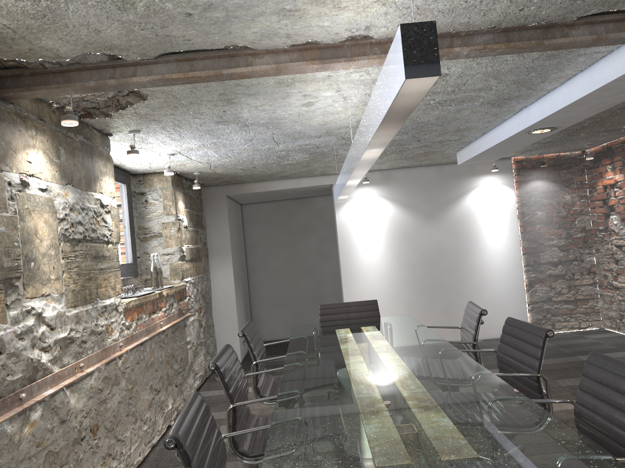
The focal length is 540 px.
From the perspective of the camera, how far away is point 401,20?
6.86 ft

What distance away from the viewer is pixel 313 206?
788 cm

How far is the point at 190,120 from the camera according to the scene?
3332 millimetres

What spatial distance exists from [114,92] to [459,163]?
3836 millimetres

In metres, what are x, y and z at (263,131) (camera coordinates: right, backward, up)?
(-0.34, -3.84, 0.72)

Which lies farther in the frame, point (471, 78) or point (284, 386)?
point (471, 78)

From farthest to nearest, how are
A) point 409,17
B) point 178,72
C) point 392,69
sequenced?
1. point 178,72
2. point 409,17
3. point 392,69

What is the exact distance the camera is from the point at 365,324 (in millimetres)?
3923

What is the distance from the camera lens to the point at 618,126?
428cm

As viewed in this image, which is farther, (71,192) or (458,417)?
(71,192)

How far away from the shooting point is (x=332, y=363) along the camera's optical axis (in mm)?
2742

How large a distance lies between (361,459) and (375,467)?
0.07 meters

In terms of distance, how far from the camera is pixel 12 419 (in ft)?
7.02

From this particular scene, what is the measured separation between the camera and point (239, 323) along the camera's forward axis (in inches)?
261

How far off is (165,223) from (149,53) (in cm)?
312

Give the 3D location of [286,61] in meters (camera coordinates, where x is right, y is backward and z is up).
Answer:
(-0.11, -2.29, 0.73)

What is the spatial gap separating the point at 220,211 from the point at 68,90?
4.25 meters

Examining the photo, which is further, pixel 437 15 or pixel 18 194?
pixel 18 194

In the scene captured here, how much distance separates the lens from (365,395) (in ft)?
6.97

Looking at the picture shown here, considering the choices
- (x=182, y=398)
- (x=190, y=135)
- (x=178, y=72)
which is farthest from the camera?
(x=182, y=398)

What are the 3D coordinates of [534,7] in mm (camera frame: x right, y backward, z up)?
(858, -2087, 874)

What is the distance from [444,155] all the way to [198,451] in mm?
4833

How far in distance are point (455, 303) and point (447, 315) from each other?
17 cm
